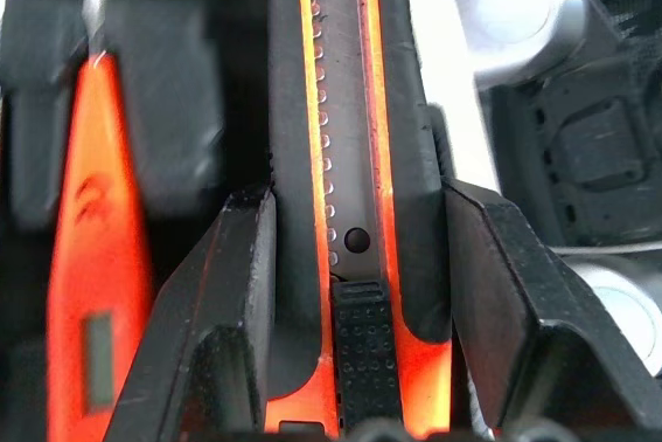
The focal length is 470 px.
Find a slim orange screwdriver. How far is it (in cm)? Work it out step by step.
Position in the image: (100, 277)
Edge pixels: (60, 216), (141, 216)
Size in pixels = 141 - 60 = 81 px
True size ≈ 1.5 cm
Distance from the camera = focal length × true size / size in pixels = 470 × 1.5 / 81 = 8.7 cm
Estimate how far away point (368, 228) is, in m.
0.098
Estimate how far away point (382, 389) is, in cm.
8.6
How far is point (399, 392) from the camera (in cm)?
8.6
